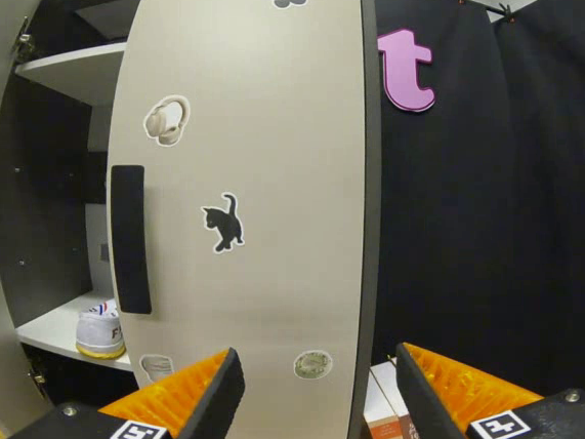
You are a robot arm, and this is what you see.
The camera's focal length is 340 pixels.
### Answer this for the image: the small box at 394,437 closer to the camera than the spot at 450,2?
Yes.

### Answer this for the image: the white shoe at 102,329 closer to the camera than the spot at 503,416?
No.

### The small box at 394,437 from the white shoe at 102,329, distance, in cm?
40.8 centimeters.

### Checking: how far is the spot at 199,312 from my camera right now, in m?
0.289 meters.

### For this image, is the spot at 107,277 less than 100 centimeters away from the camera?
Yes.

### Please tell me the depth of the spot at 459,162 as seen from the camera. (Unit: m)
0.774 meters.

